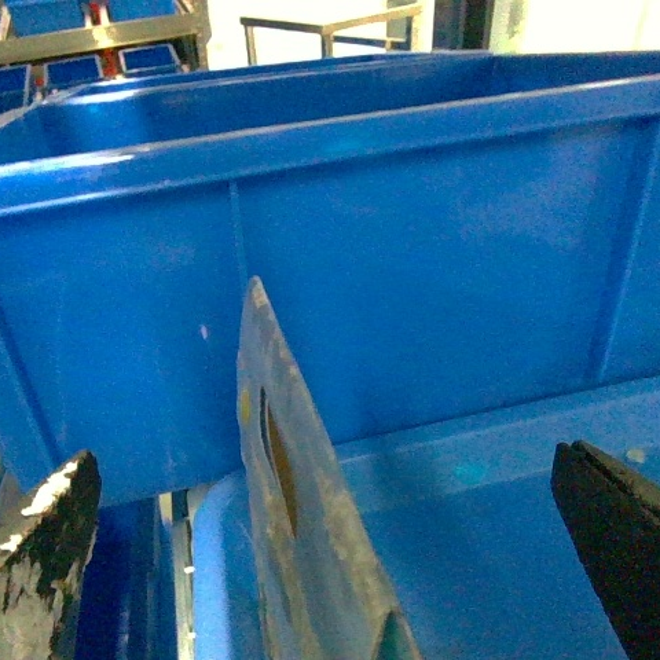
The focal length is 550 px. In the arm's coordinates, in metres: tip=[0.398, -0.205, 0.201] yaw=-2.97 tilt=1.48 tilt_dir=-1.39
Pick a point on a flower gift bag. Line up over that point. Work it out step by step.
Flower gift bag: pixel (289, 469)
Where the gripper would land: (330, 466)
Offset right in the image ≈ -0.008 m
Offset up in the image ≈ 0.012 m
Image right, in the arm's axes = (cos(yaw), sin(yaw)) = (cos(-2.97), sin(-2.97)) = (-0.985, -0.171)
Image up, in the arm's axes = (-sin(yaw), cos(yaw)) = (0.171, -0.985)
Move = offset right × image right + offset up × image up = -0.008 × (-0.985, -0.171) + 0.012 × (0.171, -0.985) = (0.010, -0.010) m
Target = tip + move = (0.398, -0.205) + (0.010, -0.010) = (0.408, -0.215) m
Length of the move = √(0.010² + (-0.010)²) = 0.014 m
Lined up to begin with (within 0.02 m)? 0.014 < 0.02, so yes
